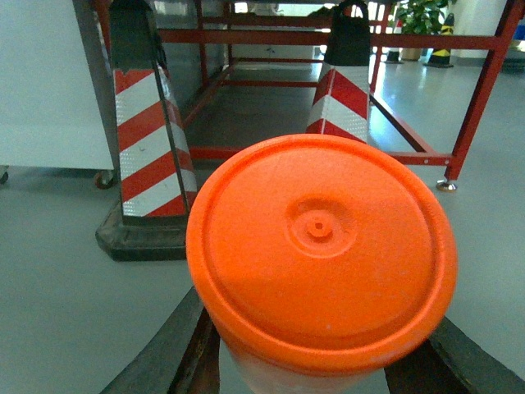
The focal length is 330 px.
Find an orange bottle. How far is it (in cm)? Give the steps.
Pixel: (320, 255)
Edges: (264, 141), (379, 368)
Apparent size = √((379 - 264)² + (368 - 141)²) = 254 px
True size ≈ 4.8 cm
Distance from the camera = focal length · true size / apparent size = 330 · 4.8 / 254 = 6.2 cm
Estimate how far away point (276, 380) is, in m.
0.070
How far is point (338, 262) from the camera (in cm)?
6.3
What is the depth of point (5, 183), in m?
1.364
